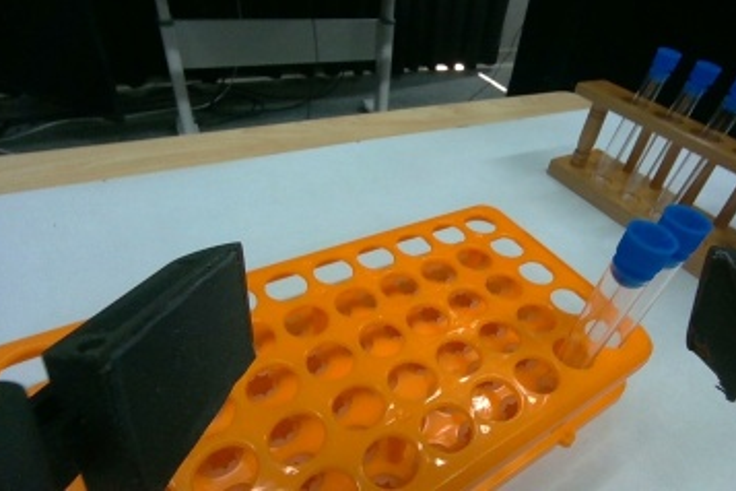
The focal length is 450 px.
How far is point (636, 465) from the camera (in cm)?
20.5
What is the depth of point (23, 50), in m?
1.349
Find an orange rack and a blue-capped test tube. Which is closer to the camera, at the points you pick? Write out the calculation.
Orange rack: at (407, 390), depth ≈ 16.9 cm
Blue-capped test tube: at (646, 248), depth ≈ 13.9 cm
Compare the depths: 13.9 < 16.9
Closer: blue-capped test tube
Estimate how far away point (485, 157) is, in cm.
42.6
